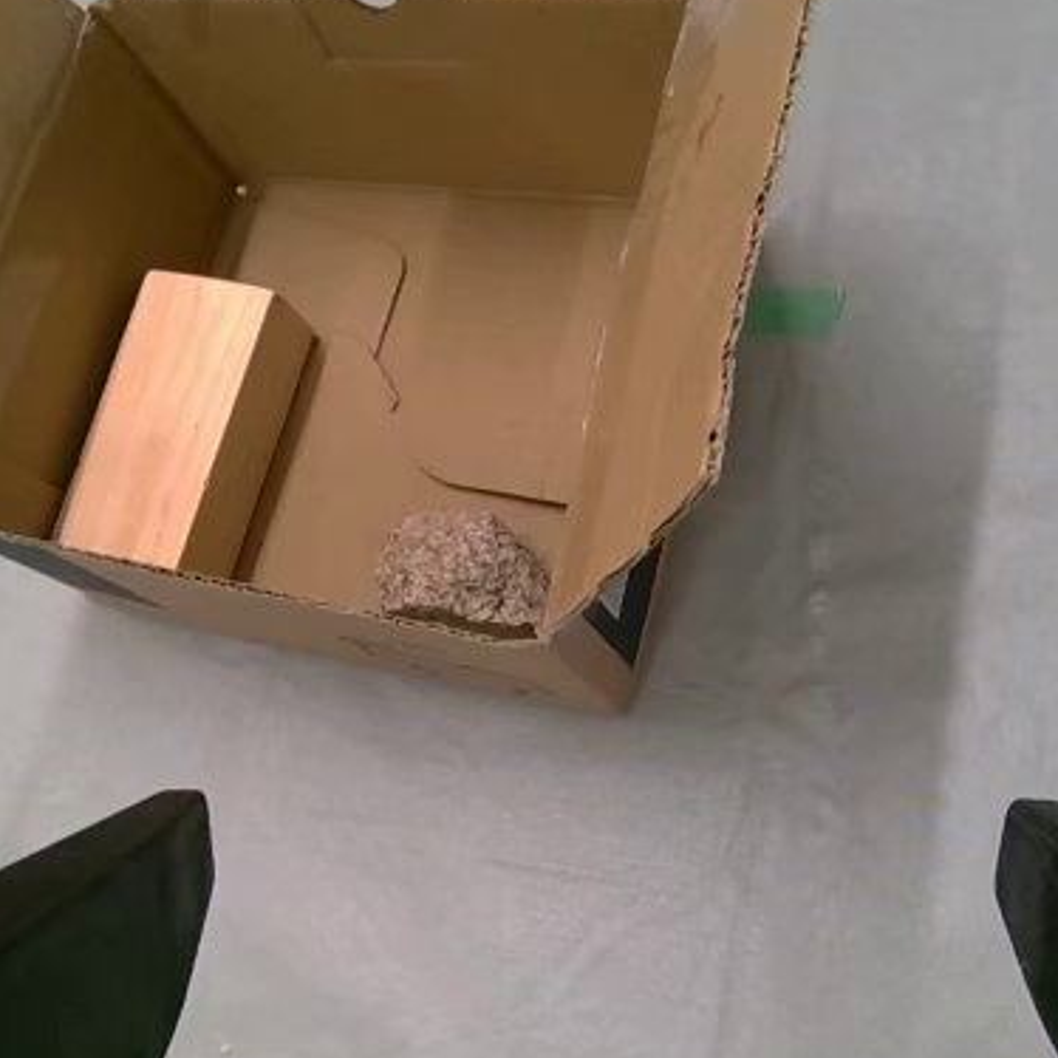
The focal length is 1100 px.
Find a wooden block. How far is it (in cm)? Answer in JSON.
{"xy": [213, 355], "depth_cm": 35.1}
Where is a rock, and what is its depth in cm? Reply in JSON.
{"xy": [456, 567], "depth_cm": 33.4}
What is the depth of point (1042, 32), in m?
0.346
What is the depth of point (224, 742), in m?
0.360
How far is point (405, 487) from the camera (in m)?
0.363
